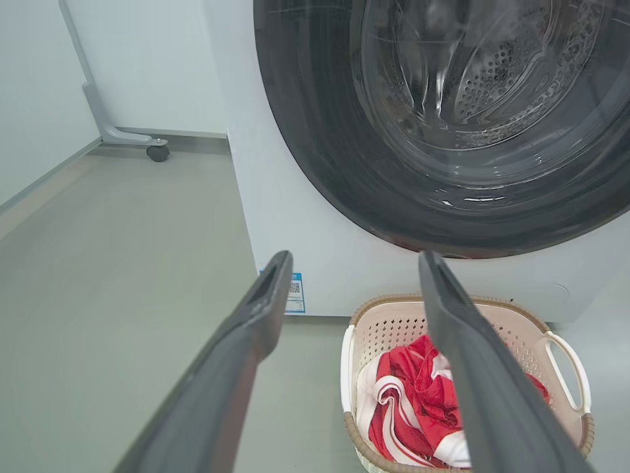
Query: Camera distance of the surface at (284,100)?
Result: It's about 35.7 cm away.
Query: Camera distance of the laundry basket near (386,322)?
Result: It's about 49.3 cm away.
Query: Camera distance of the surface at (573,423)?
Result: It's about 33.4 cm away.
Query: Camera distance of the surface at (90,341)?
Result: It's about 59.8 cm away.
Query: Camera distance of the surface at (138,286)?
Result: It's about 70.0 cm away.
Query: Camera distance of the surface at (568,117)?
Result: It's about 35.9 cm away.
